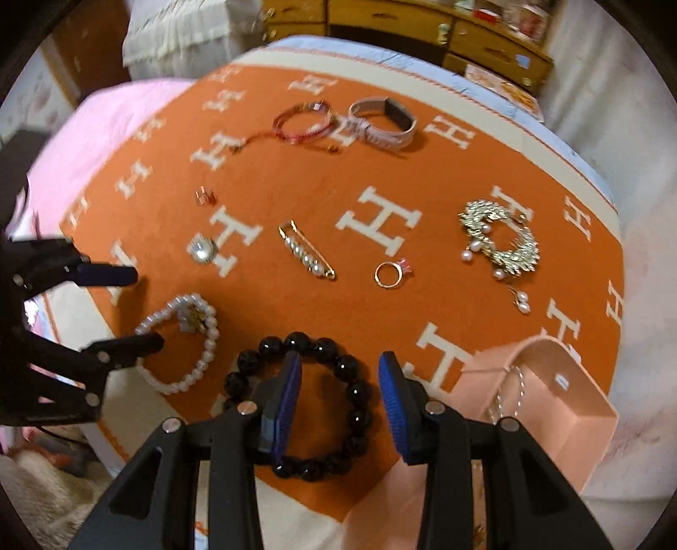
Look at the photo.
<question>distance from camera to the spot at pixel <390, 263>? Tell me briefly.</question>
<answer>Approximately 163 millimetres.</answer>
<question>The spot at pixel <311, 282> — depth? Tell me briefly.</question>
<answer>The camera is 162 millimetres from the spot at pixel <311, 282>.</answer>
<question>Depth of the spot at pixel <303, 507> from the viewer? Tell me briefly.</question>
<answer>Roughly 118 millimetres from the viewpoint.</answer>
